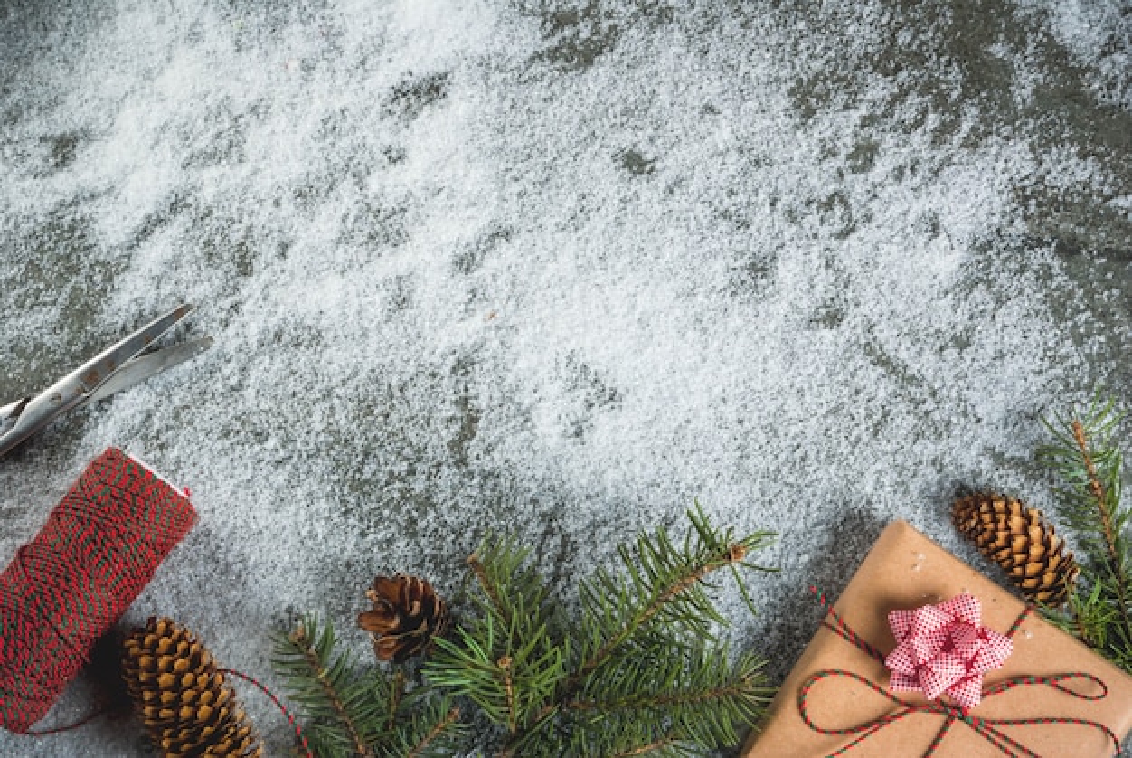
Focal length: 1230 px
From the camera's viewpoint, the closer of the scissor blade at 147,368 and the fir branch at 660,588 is the fir branch.
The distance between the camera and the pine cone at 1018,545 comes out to 48.0 cm.
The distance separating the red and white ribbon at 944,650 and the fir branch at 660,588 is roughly 12.0 cm.
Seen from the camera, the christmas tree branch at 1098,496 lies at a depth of 47.6 cm.
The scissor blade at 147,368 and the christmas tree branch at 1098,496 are 38.6 cm apart.
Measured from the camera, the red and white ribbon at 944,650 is 46.2 cm away.
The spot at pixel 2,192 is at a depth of 53.1 cm.
